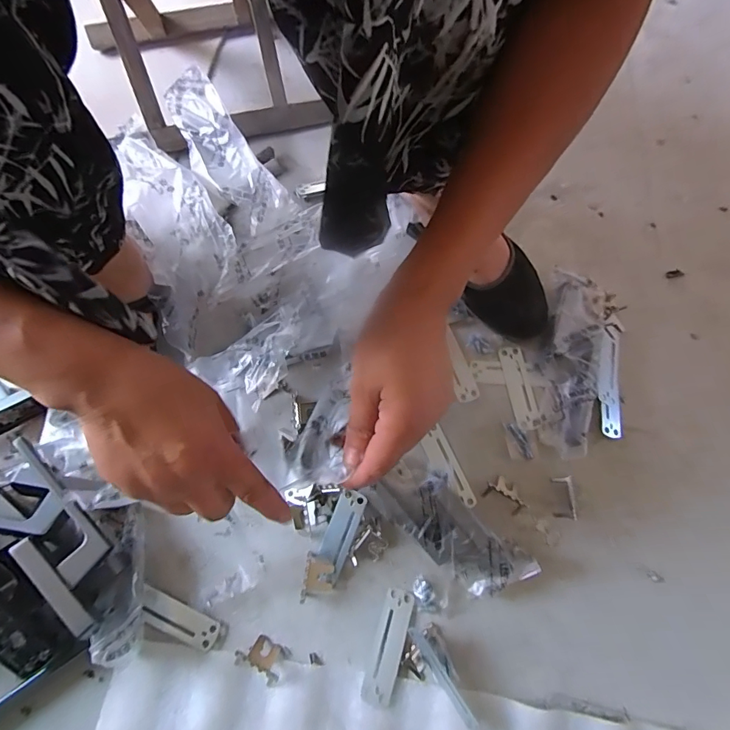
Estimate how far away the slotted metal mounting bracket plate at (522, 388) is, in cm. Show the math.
Edges: (507, 346), (531, 430)
Real size ≈ 9.9 cm
Size in pixels = √((531 − 507)² + (430 − 346)²) = 87 px
Focal length ≈ 430 px
Depth = focal length × real size ÷ size in pixels = 430 × 9.9 ÷ 87 = 48.9 cm
